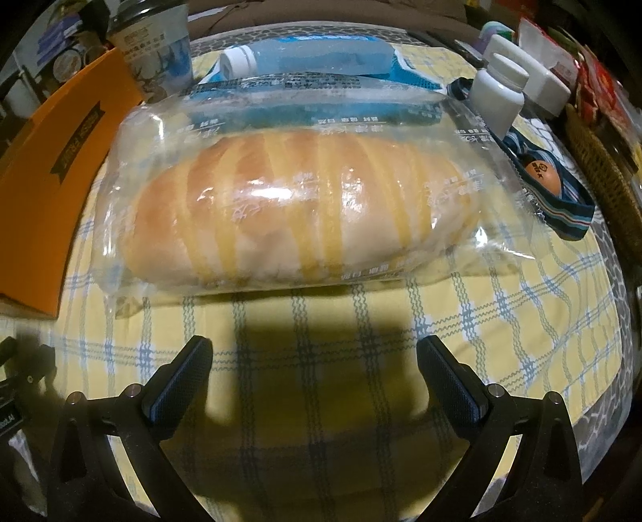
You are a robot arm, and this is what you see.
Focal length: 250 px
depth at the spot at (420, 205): 90mm
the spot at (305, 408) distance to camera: 97mm
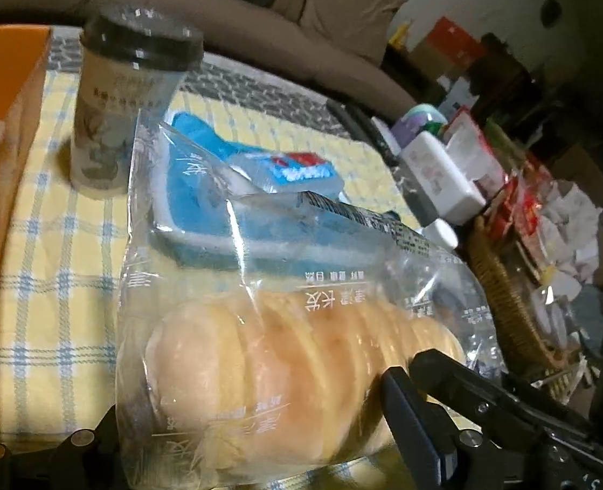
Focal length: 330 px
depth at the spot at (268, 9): 1142mm
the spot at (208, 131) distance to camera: 306mm
